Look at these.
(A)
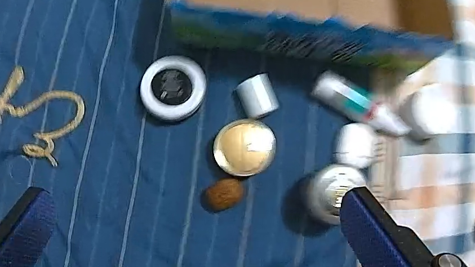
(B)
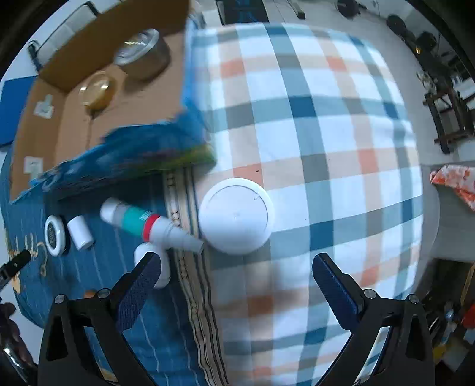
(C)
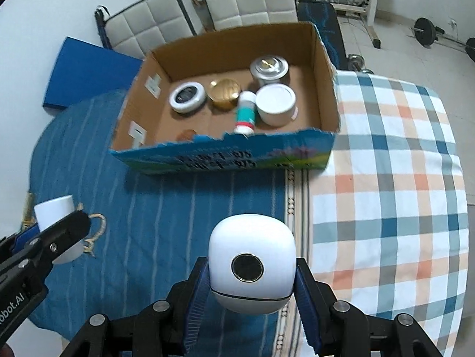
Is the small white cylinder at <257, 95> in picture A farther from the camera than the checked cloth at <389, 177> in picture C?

Yep.

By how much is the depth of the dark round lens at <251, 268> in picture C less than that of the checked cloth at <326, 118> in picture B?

0.075 m.

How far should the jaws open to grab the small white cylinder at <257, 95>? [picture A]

0.039 m.

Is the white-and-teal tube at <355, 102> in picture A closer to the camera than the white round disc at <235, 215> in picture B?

Nope.

